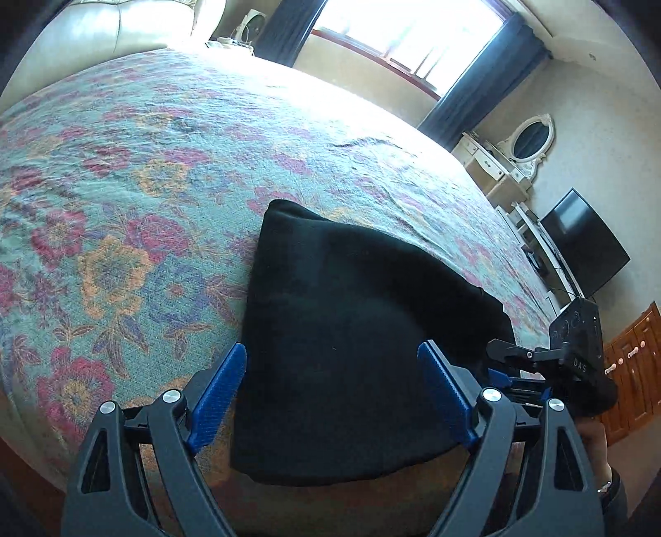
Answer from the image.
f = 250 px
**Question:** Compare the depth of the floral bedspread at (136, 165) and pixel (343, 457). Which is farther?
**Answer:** floral bedspread at (136, 165)

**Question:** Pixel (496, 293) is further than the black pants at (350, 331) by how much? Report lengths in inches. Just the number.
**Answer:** 10.7

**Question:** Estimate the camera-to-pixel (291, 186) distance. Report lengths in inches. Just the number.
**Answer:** 12.9

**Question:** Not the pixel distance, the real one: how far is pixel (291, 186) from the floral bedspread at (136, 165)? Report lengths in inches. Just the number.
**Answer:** 8.4

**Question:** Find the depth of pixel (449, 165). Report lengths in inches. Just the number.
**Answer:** 42.9

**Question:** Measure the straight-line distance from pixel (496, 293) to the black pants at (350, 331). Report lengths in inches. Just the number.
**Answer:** 17.2

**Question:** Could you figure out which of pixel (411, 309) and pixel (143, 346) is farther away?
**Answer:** pixel (411, 309)

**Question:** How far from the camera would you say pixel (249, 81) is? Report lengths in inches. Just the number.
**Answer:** 22.8

